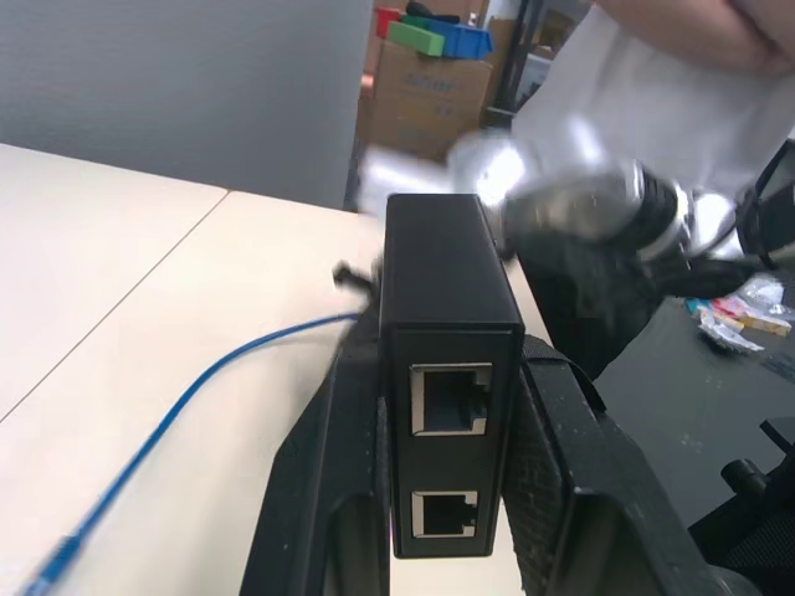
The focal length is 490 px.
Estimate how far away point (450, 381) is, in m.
0.071
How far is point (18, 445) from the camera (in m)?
0.271
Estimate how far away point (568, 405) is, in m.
0.067
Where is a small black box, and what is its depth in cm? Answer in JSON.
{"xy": [451, 319], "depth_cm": 6.9}
